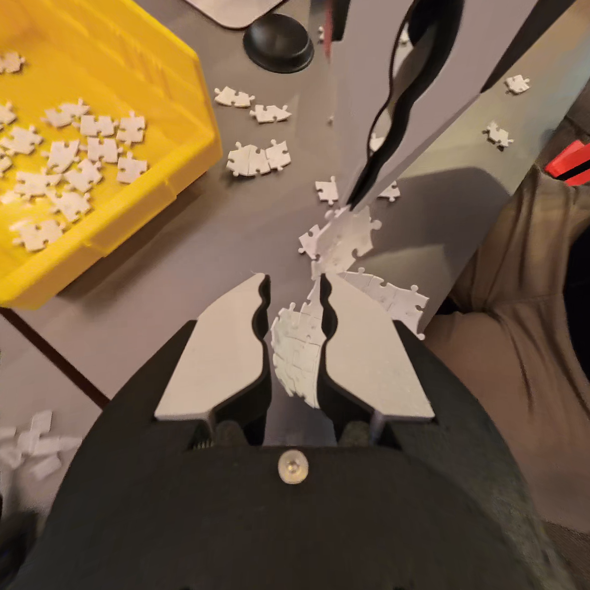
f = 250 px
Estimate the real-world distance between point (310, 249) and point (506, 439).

Roughly 11.4 inches in a straight line.

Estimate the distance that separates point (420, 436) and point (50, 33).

It comes to 18.5 inches.

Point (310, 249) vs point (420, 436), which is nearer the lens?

Point (420, 436) sits closer.

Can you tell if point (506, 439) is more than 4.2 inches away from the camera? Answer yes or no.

yes

